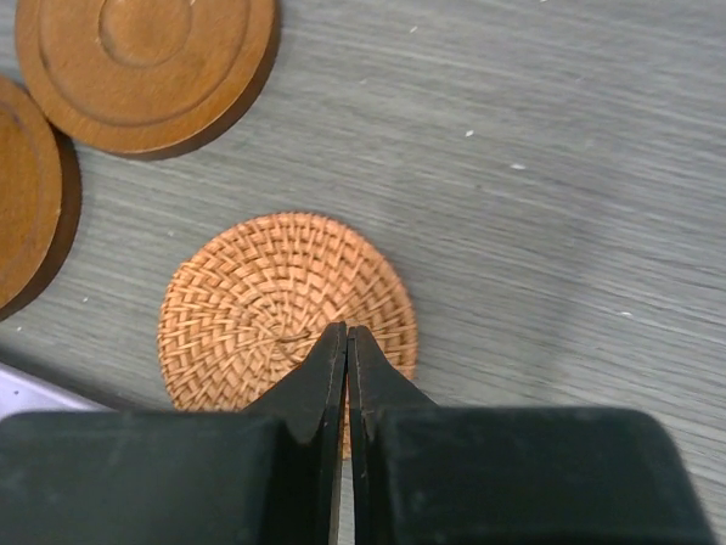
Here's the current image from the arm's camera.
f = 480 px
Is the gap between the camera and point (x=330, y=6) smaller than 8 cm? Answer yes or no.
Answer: no
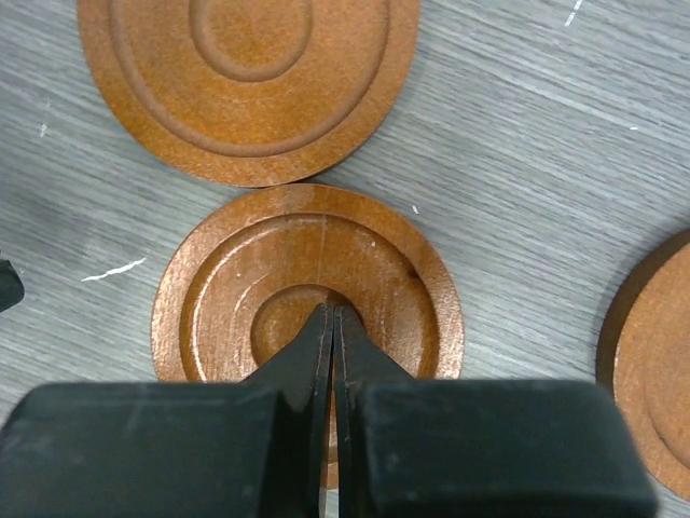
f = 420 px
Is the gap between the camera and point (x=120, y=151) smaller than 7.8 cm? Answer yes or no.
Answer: no
